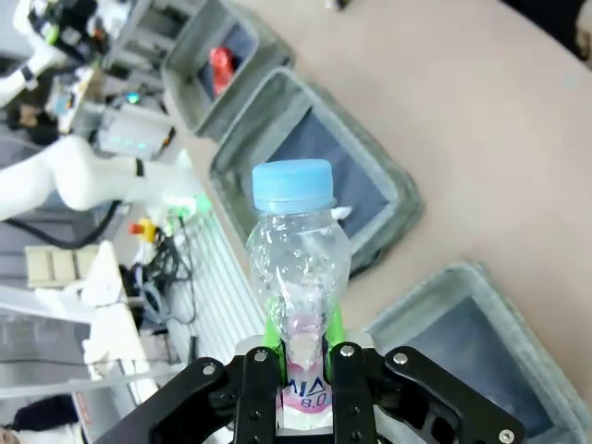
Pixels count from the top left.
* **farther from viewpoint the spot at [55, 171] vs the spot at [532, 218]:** spot at [55, 171]
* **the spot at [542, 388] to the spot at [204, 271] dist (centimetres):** 79.0
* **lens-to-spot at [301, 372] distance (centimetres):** 11.7
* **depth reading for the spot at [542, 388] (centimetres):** 27.4
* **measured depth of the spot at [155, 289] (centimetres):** 96.0
